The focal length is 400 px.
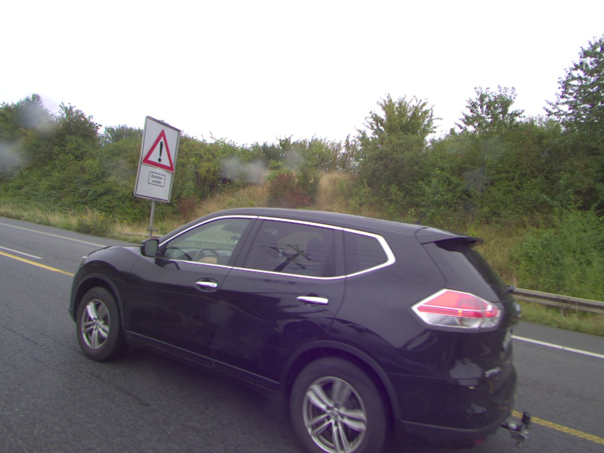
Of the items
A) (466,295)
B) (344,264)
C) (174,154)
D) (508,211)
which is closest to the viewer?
(466,295)

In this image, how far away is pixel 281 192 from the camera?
2403cm

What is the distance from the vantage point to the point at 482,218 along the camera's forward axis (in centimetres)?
1817

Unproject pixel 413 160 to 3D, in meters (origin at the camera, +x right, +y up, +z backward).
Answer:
(6.56, 3.67, -23.18)

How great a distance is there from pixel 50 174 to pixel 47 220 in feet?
49.3

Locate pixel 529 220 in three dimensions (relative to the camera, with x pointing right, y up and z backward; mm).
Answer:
(10035, 264, -17185)

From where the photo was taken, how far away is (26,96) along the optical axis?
46195mm

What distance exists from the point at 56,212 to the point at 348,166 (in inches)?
834

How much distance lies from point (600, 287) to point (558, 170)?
389 inches

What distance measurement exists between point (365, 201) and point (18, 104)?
48.5m

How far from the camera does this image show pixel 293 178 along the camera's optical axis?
25.0 m

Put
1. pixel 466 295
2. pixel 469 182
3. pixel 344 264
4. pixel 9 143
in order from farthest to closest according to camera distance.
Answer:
pixel 9 143 > pixel 469 182 > pixel 344 264 > pixel 466 295

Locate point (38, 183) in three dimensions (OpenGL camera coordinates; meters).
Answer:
(-22.85, 3.58, -36.18)

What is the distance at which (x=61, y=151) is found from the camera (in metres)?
37.8

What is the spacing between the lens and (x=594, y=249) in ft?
40.6

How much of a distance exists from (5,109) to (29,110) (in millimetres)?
7177

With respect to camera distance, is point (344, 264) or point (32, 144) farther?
point (32, 144)

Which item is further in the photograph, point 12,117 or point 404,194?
point 12,117

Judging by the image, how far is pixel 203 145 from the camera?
31.4 meters

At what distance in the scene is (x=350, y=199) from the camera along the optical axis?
73.3 ft

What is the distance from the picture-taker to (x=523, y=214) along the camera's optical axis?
18.0 m

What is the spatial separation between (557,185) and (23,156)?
45717mm
